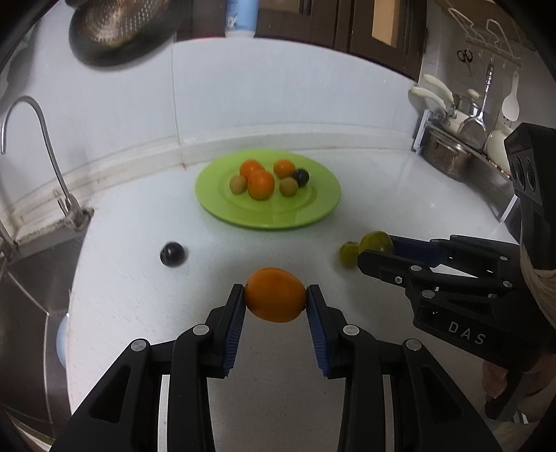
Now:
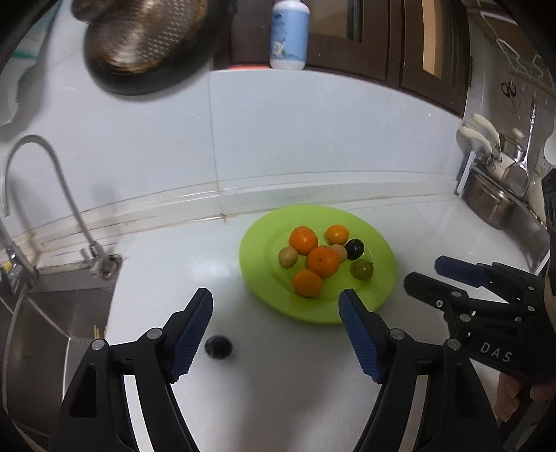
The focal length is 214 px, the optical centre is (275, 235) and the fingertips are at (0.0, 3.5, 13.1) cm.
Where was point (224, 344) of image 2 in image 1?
[178, 250]
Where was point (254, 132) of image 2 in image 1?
[210, 90]
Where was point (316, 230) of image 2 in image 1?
[264, 164]
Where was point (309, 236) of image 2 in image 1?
[256, 166]
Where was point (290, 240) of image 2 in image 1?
[239, 170]
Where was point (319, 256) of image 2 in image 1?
[261, 175]
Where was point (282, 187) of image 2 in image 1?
[236, 137]
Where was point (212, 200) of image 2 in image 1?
[174, 152]
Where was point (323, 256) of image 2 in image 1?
[266, 176]
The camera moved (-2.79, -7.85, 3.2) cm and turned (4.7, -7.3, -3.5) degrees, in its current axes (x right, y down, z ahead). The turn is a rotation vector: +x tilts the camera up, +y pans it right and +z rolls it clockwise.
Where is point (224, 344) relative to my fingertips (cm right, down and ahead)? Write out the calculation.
Match in image 1: (178, 250)
Lens distortion: too large to triangulate
Depth ~ 18.2 cm
Right of the camera ~ -4.9 cm
Down from the camera ~ 10.4 cm
From the fingertips = (right, down, depth) - fingertips = (-4.9, 10.4, 18.2) - (0.0, 3.5, 13.1) = (-4.9, 6.9, 5.1) cm
Between the fingers? no
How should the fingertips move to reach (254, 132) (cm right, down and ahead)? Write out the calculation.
Match in image 1: (210, 90)
Lens distortion: too large to triangulate
Depth ~ 30.6 cm
Right of the camera ~ -3.2 cm
Down from the camera ~ -16.2 cm
From the fingertips = (right, down, depth) - fingertips = (-3.2, -16.2, 30.6) - (0.0, 3.5, 13.1) = (-3.2, -19.7, 17.5) cm
Between the fingers? no
